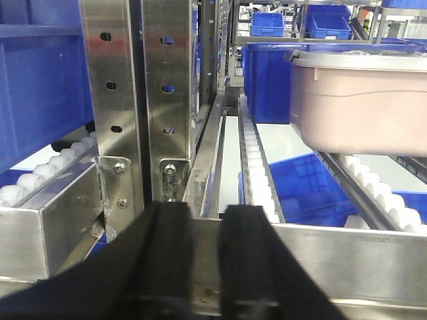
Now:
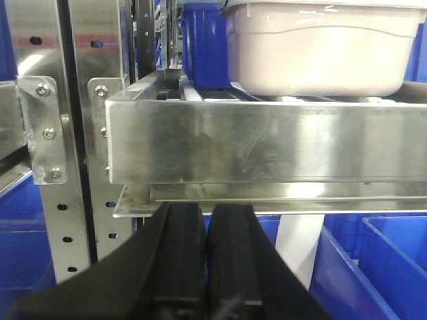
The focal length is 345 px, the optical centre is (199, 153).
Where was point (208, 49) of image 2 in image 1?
[269, 87]
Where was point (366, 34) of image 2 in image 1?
out of view
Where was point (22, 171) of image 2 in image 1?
[98, 233]
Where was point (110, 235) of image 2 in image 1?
hidden
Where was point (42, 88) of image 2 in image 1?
[119, 167]
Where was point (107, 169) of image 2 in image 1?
hidden
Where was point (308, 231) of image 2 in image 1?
hidden
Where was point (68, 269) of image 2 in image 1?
hidden
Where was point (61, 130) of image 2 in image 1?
[133, 200]
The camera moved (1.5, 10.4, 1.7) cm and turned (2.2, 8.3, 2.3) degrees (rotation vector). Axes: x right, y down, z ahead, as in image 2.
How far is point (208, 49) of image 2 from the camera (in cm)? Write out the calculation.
Match in image 1: (269, 87)
Lens distortion: small
With the camera's turn undone = (269, 87) rotated by (-2.2, -8.3, -2.3) degrees = (215, 100)
Disparity in y = 100 - 49 = 51 px
Pixels from centre = 100 - 153 = -53 px
Depth = (focal length * move down - pixels from centre * move ahead) / disparity = (345 * 10.4 - (-53) * 1.7) / 51 = (3588 - (-90.1)) / 51 = 3678.1 / 51 = 72.1 cm
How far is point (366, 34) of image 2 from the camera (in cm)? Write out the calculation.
Match in image 1: out of view, so can't triangulate
Estimated depth ~ 50.0 cm
